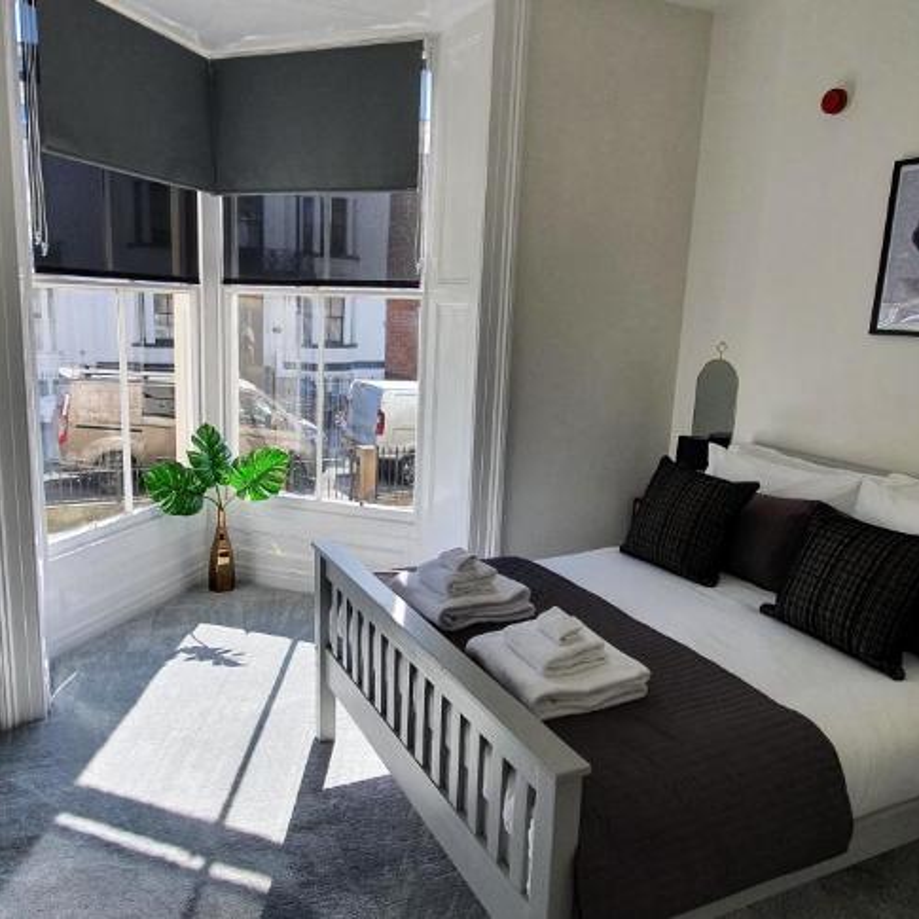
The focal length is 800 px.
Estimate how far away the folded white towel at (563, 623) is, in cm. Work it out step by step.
Edges: (545, 610), (585, 641)
Actual size ≈ 12.4 cm
Size in pixels = √((585 − 545)² + (641 − 610)²) = 51 px
Distance from the camera = focal length × actual size ÷ size in pixels = 800 × 12.4 ÷ 51 = 194.5 cm
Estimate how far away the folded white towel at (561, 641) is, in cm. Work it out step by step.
Edges: (503, 629), (605, 660)
Actual size ≈ 25.4 cm
Size in pixels = √((605 − 503)² + (660 − 629)²) = 107 px
Distance from the camera = focal length × actual size ÷ size in pixels = 800 × 25.4 ÷ 107 = 189.9 cm
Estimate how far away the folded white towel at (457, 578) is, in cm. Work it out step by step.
Edges: (417, 573), (497, 573)
Actual size ≈ 23.4 cm
Size in pixels = 497 − 417 = 80 px
Distance from the camera = focal length × actual size ÷ size in pixels = 800 × 23.4 ÷ 80 = 234.0 cm
